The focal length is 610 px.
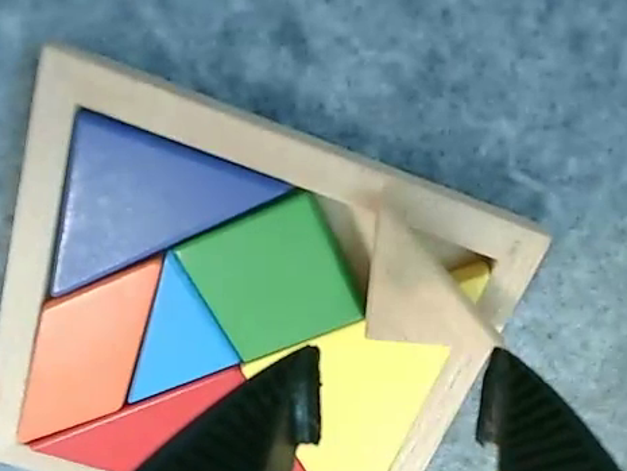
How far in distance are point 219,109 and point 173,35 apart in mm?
19

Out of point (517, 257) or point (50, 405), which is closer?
point (517, 257)

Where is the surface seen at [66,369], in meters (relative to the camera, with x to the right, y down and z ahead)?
(-0.064, 0.035, 0.164)

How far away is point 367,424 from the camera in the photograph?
164mm

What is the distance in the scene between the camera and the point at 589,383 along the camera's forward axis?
0.164m

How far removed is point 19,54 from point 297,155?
0.065 meters

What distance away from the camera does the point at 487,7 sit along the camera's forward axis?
0.129 metres

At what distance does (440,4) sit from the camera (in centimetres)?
13.0

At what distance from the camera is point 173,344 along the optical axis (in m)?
0.158

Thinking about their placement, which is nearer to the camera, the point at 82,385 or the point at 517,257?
the point at 517,257

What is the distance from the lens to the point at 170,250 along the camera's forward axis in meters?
0.148

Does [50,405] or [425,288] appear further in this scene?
[50,405]

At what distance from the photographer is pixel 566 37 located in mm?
130

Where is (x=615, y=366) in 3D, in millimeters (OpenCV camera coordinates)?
(83, 36, 161)

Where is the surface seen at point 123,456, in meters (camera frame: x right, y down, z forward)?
(-0.053, 0.062, 0.175)

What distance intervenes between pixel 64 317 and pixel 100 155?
0.044 metres

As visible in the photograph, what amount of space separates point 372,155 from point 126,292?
0.225 feet

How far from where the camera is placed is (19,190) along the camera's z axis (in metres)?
0.147

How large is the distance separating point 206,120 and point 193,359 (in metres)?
0.062

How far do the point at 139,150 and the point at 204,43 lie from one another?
0.027 meters

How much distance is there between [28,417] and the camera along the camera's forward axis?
172 millimetres
